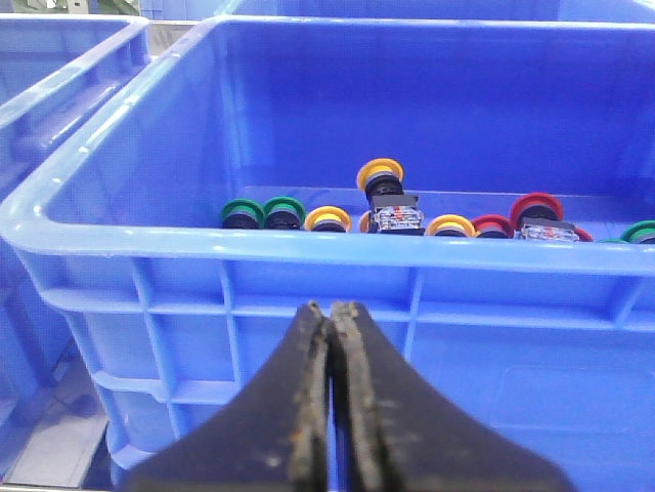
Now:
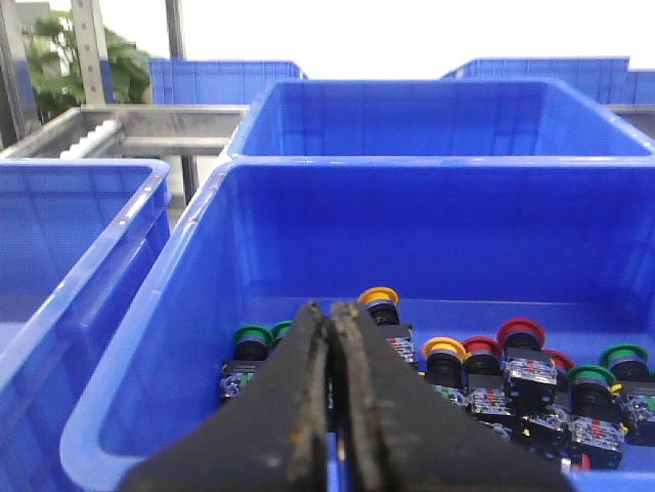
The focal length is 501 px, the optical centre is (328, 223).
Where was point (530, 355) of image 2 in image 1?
[549, 223]
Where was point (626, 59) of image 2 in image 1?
out of view
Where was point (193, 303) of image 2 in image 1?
[174, 147]
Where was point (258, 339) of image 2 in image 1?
[248, 214]
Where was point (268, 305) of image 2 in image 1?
[260, 193]
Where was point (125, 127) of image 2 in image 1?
hidden
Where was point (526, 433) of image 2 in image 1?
hidden
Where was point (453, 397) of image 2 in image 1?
hidden
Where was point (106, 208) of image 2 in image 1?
hidden
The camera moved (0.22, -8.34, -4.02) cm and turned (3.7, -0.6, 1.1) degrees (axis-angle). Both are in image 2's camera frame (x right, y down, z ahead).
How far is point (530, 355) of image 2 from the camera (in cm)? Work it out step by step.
Match in image 1: (549, 223)
Lens distortion: small
With the camera's turn undone = (549, 223) rotated by (-3.7, 0.6, -1.1) degrees = (556, 251)
Parallax in y = 251 - 355 = -104 px
Pixels from centre = 251 - 223 = 28 px
Depth = (focal length × move down - pixels from centre × move ahead) / parallax = (501 × (-8.34) - 28 × (-4.02)) / (-104) = (-4178.34 - (-112.56)) / (-104) = -4065.78 / (-104) = 39.1 cm
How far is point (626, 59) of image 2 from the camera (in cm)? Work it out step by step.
Match in image 1: out of view, so can't triangulate
Depth by eye ≈ 136.6 cm
